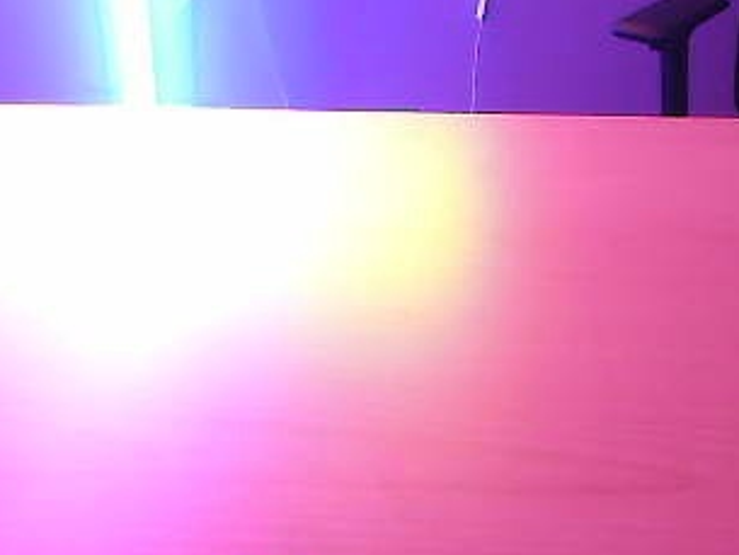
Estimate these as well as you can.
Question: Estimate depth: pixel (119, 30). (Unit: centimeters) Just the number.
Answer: 194.9

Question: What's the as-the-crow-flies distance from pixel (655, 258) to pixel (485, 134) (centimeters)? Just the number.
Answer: 18.9

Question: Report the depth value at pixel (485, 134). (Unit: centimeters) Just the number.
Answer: 70.1

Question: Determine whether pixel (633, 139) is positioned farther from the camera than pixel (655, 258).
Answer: yes

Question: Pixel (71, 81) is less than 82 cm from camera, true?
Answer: no

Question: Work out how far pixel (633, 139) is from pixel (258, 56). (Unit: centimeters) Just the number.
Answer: 134.6

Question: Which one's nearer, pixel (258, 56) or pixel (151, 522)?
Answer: pixel (151, 522)

